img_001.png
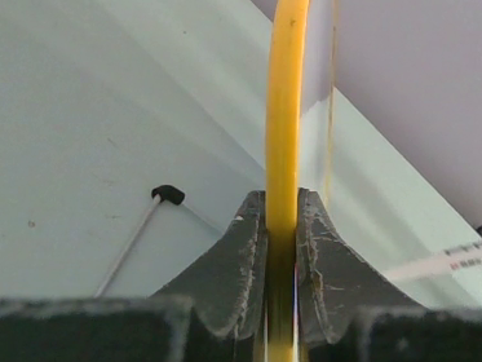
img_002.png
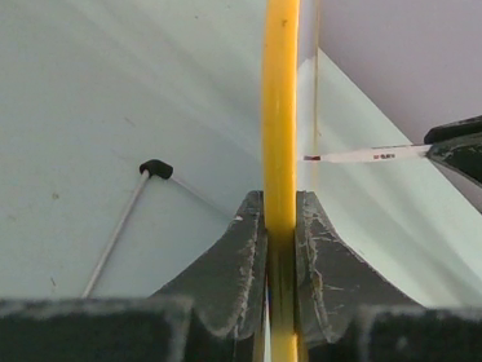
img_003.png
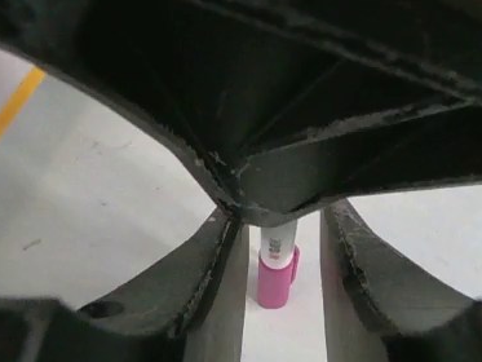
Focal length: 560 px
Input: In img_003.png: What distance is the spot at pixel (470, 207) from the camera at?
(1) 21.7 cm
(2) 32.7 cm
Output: (1)
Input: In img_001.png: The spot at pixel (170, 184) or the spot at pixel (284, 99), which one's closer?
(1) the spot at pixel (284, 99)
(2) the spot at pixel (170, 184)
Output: (1)
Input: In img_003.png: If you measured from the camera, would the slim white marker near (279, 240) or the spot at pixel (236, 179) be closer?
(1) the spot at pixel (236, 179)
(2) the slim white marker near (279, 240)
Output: (1)
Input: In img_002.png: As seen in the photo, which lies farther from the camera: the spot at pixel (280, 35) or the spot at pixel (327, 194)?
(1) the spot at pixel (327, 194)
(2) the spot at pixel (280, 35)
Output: (1)
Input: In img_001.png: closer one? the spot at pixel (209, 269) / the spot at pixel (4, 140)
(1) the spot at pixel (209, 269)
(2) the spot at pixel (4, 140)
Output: (1)
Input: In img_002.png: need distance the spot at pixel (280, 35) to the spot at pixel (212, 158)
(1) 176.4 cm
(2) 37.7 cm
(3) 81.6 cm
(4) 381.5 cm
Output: (2)
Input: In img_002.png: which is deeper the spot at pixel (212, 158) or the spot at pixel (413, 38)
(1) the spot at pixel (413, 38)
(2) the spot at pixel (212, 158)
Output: (1)
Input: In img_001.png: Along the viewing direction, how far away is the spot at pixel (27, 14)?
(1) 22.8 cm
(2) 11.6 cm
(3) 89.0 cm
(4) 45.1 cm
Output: (4)
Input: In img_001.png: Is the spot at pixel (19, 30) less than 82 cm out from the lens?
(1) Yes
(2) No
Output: (1)
